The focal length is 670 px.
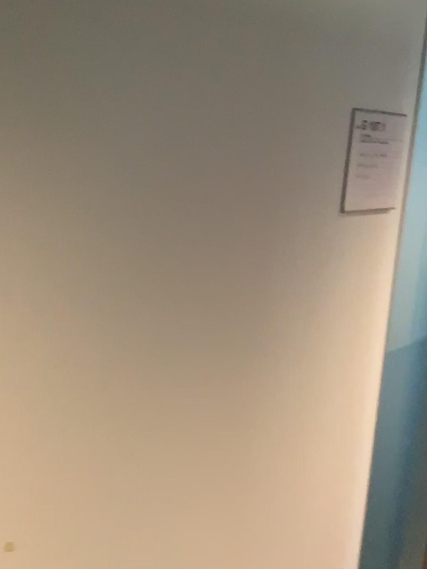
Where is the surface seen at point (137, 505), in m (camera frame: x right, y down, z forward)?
(-0.13, 0.37, 1.13)

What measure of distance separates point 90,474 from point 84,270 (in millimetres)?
326

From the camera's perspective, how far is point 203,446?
1.23 metres

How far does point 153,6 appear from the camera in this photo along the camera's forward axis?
3.07 ft

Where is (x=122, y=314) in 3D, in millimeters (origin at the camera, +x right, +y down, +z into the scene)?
(-139, 45, 1020)

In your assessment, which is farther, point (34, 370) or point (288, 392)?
point (288, 392)

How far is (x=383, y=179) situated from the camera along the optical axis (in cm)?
146

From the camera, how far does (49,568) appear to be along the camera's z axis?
1.02m

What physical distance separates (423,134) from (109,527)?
4.45ft

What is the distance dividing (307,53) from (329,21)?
9 centimetres

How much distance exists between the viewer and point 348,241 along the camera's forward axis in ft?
4.75

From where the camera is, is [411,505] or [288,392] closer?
[288,392]

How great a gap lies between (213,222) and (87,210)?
0.26 meters

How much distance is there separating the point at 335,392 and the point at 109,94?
3.00 feet

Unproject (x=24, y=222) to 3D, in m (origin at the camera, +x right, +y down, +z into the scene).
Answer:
(-0.24, -0.08, 0.86)

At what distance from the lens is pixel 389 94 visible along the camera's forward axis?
1.41 m

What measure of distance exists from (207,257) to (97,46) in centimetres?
39

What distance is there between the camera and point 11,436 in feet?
3.02

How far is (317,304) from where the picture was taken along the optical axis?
55.4 inches

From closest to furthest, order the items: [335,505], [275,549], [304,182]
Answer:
[304,182], [275,549], [335,505]

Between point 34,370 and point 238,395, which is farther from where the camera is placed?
point 238,395

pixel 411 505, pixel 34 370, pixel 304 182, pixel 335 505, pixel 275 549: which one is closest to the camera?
pixel 34 370

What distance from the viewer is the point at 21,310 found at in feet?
2.91
